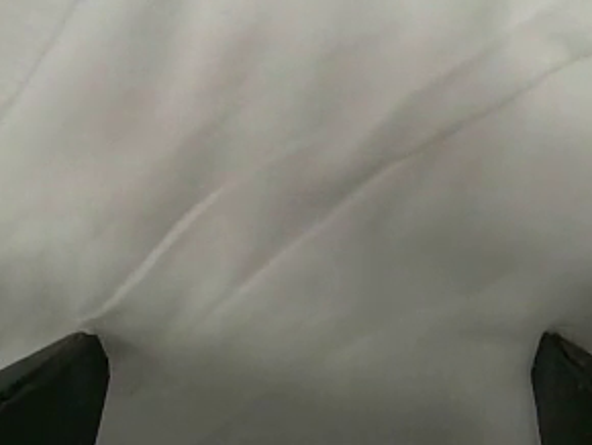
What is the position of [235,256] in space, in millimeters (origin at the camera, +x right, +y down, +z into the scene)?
(-11, 6, 152)

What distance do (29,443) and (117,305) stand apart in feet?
0.14

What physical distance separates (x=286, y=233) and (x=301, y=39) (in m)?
0.04

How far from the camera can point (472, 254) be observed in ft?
0.48

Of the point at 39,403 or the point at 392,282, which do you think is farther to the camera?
the point at 392,282

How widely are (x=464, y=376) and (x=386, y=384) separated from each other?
15 millimetres

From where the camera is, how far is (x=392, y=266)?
148 mm

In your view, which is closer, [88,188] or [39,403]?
[39,403]

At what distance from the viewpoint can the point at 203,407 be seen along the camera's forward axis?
0.16 metres

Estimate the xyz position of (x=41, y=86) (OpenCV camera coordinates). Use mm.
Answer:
(-48, -26, 157)

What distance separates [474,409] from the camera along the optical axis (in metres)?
0.15

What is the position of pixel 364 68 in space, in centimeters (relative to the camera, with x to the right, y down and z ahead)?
(1.3, -2.8, 14.8)

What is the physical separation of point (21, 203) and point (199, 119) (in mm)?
39

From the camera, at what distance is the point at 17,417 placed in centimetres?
11.3

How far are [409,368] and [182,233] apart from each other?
0.05 meters

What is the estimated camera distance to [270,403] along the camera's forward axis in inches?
6.11

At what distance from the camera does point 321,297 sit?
15.0 centimetres

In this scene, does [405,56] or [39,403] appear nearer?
[39,403]

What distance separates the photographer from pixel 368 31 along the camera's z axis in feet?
0.48

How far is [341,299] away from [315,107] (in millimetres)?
36

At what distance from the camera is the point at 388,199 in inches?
5.80
